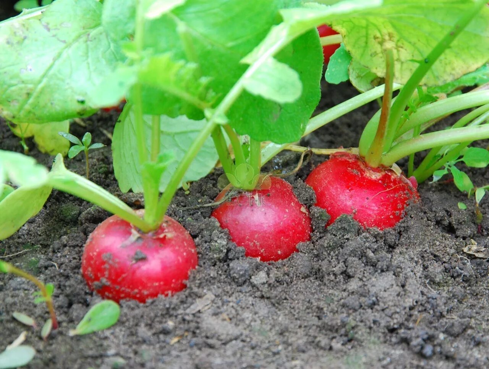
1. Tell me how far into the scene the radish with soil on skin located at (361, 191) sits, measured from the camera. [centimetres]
Roughly 25.3 cm.
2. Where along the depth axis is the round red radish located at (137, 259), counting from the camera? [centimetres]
Roughly 21.8 cm.
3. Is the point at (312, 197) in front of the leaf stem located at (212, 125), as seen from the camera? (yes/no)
No.
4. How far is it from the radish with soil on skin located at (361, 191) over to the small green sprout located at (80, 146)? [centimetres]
Roughly 9.7 cm.
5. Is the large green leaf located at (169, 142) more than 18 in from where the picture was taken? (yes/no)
No.
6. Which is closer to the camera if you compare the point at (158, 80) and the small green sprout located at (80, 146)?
The point at (158, 80).
